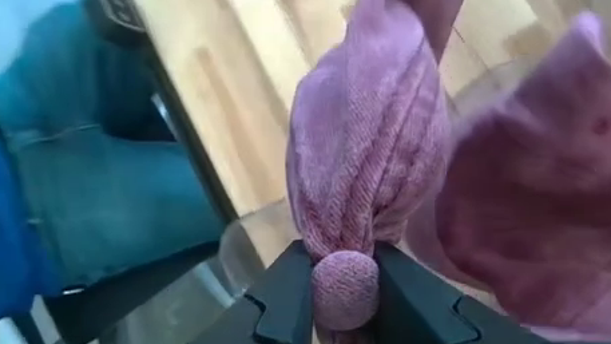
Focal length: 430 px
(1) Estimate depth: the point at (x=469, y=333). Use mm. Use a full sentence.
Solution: The camera sees the point at (x=469, y=333) at a depth of 62 millimetres.
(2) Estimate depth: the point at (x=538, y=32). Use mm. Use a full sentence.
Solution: The camera sees the point at (x=538, y=32) at a depth of 352 millimetres.
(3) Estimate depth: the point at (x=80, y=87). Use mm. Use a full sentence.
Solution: The camera sees the point at (x=80, y=87) at a depth of 705 millimetres.
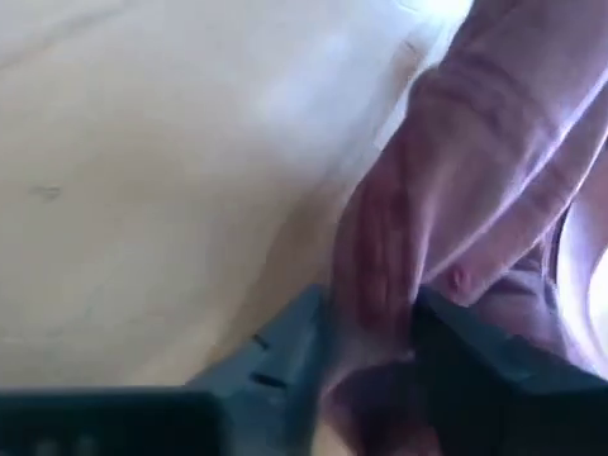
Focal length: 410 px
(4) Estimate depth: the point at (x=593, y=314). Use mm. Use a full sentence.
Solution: The camera sees the point at (x=593, y=314) at a depth of 235 millimetres.
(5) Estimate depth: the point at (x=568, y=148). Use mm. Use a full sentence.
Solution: The camera sees the point at (x=568, y=148) at a depth of 122 millimetres.
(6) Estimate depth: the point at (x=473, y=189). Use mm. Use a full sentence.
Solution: The camera sees the point at (x=473, y=189) at a depth of 101 millimetres.
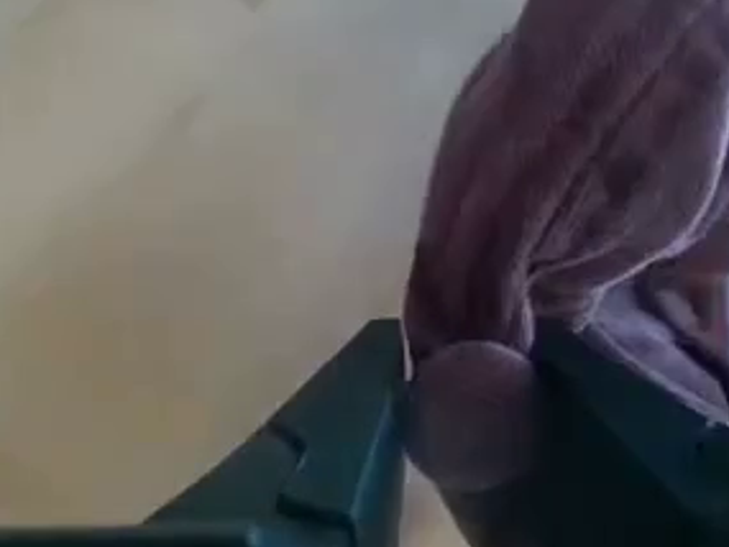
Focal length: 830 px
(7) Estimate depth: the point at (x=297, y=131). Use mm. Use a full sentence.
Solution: The camera sees the point at (x=297, y=131) at a depth of 231 millimetres.
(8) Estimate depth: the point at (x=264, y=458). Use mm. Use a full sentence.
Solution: The camera sees the point at (x=264, y=458) at a depth of 69 millimetres.
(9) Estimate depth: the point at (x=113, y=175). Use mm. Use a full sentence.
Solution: The camera sees the point at (x=113, y=175) at a depth of 194 millimetres.
